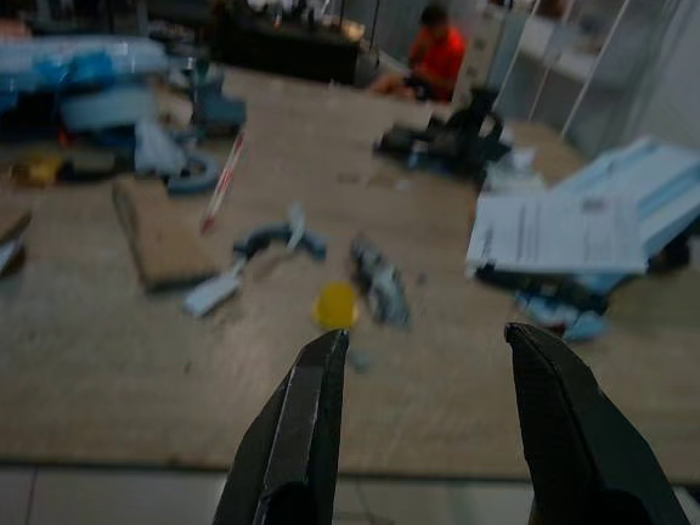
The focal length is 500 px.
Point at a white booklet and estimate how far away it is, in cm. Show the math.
Position in the image: (525, 233)
Edge pixels: (472, 232), (638, 232)
Size in the image = 638 - 472 = 166 px
Real size ≈ 13.8 cm
Distance from the camera = focal length · real size / size in the image = 500 · 13.8 / 166 = 41.6 cm
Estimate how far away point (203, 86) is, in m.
0.552
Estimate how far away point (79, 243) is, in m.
0.337
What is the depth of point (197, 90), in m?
0.546
